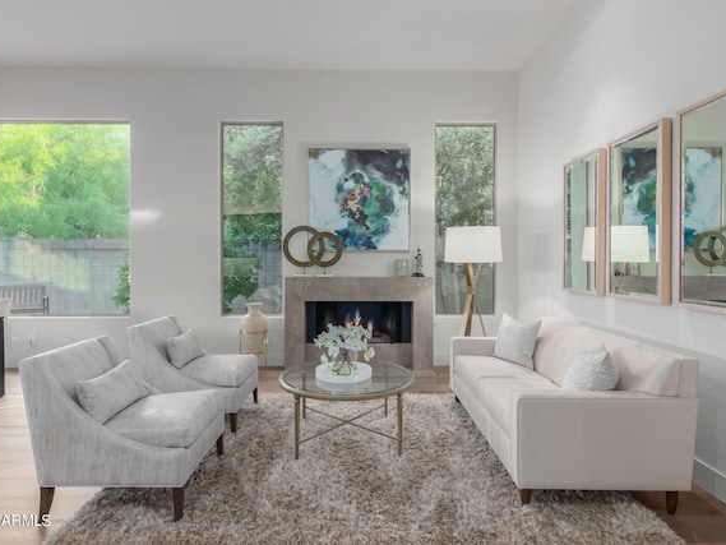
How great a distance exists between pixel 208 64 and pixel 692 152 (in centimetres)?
481

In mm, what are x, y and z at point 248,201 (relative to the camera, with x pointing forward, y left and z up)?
(5573, 1356, 845)

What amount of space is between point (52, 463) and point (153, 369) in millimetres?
1047

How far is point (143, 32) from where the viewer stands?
4573 mm

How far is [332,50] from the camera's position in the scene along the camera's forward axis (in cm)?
494

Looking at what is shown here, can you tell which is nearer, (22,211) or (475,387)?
(475,387)

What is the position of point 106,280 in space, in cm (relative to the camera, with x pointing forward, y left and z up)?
(560, 303, -9)

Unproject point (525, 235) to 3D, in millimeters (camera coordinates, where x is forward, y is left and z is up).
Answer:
(5304, -1846, 420)

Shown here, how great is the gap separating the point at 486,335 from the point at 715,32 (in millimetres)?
3632

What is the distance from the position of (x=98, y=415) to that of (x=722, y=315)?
3.17 m

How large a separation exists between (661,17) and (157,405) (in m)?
3.78

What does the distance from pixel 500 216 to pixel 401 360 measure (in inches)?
80.8

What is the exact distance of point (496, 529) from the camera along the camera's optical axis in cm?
216

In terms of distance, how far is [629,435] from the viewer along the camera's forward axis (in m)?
2.25

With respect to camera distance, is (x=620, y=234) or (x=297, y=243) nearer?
(x=620, y=234)

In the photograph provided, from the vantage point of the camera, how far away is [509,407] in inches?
97.4

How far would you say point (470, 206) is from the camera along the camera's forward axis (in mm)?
5571

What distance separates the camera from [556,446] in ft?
7.49

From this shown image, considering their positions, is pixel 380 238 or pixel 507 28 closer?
pixel 507 28

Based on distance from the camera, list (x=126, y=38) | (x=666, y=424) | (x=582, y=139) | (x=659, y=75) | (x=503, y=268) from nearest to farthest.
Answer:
(x=666, y=424), (x=659, y=75), (x=582, y=139), (x=126, y=38), (x=503, y=268)

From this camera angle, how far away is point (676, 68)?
274cm

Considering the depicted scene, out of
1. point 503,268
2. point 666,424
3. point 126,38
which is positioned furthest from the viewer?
point 503,268

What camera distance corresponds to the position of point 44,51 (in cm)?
502
